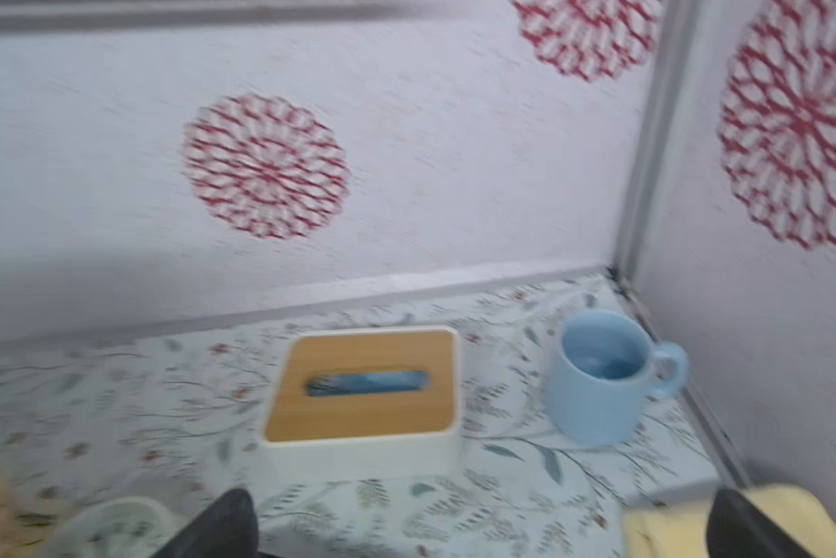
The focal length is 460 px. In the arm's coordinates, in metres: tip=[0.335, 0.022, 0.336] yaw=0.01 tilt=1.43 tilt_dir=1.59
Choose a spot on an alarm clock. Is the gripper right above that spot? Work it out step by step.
Alarm clock: at (105, 541)
Spot straight below the gripper: below the picture
Gap right in the picture ≈ -0.295 m
Gap up in the picture ≈ 0.121 m
Picture right, in the arm's axes = (cos(yaw), sin(yaw)) = (cos(0.01), sin(0.01)) = (1.000, 0.010)
Picture up, in the arm's axes = (-sin(yaw), cos(yaw)) = (-0.010, 1.000)
Move = gap right * picture right + gap up * picture up = -0.295 * (1.000, 0.010) + 0.121 * (-0.010, 1.000) = (-0.296, 0.118) m
Target = tip + move = (0.335, 0.022) + (-0.296, 0.118) = (0.039, 0.140) m
Length of the move = sqrt((-0.296)^2 + 0.118^2) = 0.319 m
Lined up (within 0.02 m)? 0.319 >= 0.02, so no
